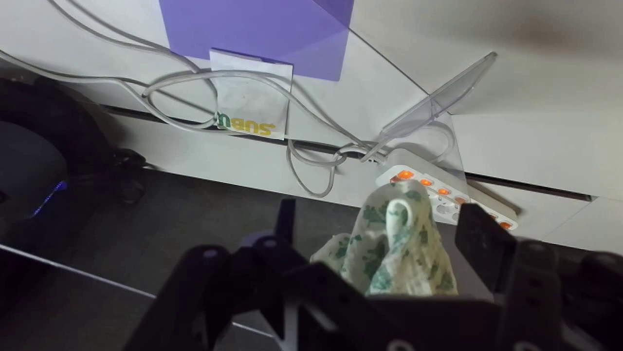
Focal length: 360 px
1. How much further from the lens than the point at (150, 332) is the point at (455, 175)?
Relative to the camera, the point at (455, 175) is deeper than the point at (150, 332) by 21.9 inches.
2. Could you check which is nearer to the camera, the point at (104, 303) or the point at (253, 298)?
Between the point at (104, 303) and the point at (253, 298), the lens is nearest to the point at (253, 298).
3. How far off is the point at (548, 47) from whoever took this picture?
The distance between the lens and the point at (548, 47) is 18.2 inches.
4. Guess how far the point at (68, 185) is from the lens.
The range from the camera to the point at (68, 185) is 27.2 inches.
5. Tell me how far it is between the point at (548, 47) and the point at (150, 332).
Measured in 3D, the distance from the point at (548, 47) to the point at (150, 332) is 21.6 inches.
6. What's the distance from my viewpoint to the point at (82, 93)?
Relative to the camera, the point at (82, 93) sits at a depth of 25.2 inches.
